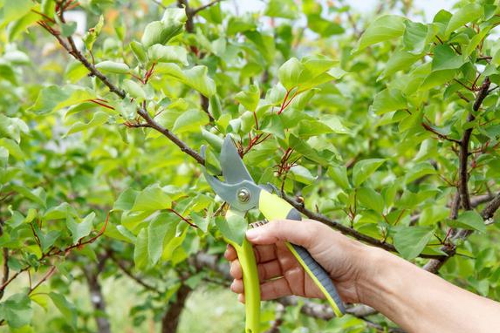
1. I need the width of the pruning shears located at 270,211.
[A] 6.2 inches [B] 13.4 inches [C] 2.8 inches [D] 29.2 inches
[C] 2.8 inches
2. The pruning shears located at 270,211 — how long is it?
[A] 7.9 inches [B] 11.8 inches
[A] 7.9 inches
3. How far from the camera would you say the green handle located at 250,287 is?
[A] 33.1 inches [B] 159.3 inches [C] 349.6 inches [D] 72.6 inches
[A] 33.1 inches
